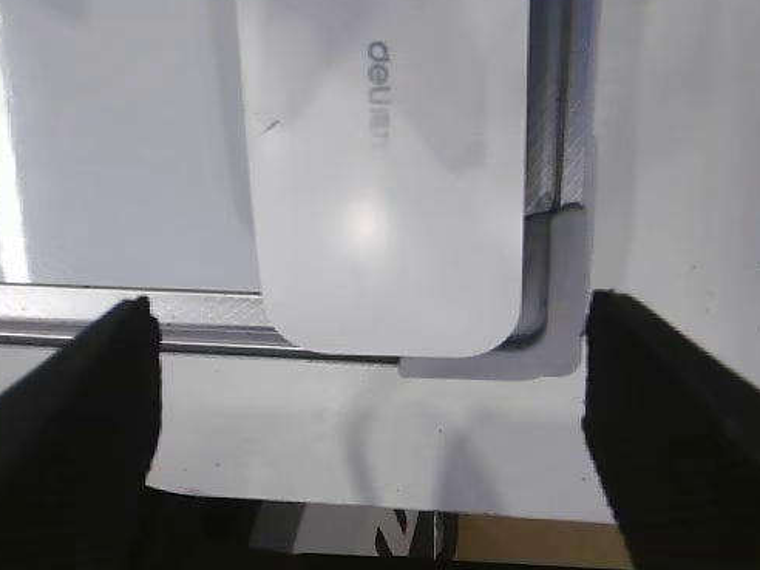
Question: What do the fingertips have to move, sideways, up/down and forward/back, to reach the eraser at [379, 74], in cm? A rough figure will do.
Answer: right: 0 cm; up: 3 cm; forward: 6 cm

